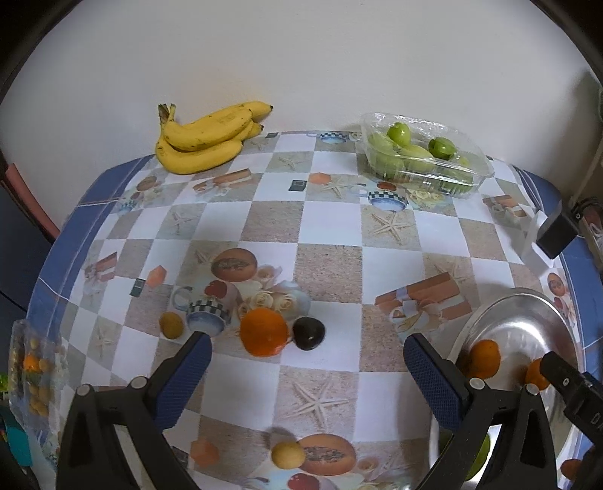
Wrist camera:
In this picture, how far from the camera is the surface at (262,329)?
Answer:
about 0.167 meters
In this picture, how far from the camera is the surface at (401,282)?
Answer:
about 0.210 meters
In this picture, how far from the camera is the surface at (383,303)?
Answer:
about 0.202 meters
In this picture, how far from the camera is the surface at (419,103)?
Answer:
about 0.291 meters
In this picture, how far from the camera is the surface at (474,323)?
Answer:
about 0.151 meters
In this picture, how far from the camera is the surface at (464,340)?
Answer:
about 0.146 meters
